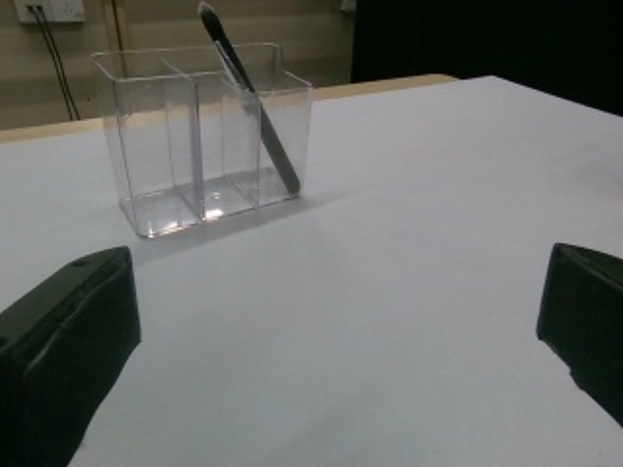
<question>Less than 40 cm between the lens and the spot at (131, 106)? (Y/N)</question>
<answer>Y.</answer>
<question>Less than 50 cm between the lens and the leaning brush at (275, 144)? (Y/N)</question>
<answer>Y.</answer>
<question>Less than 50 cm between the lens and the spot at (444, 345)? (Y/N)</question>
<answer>Y.</answer>
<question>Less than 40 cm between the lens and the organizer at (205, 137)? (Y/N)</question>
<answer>Y.</answer>
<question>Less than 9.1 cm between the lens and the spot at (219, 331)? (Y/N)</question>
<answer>N.</answer>
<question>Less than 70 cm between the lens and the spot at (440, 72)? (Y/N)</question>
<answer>N.</answer>
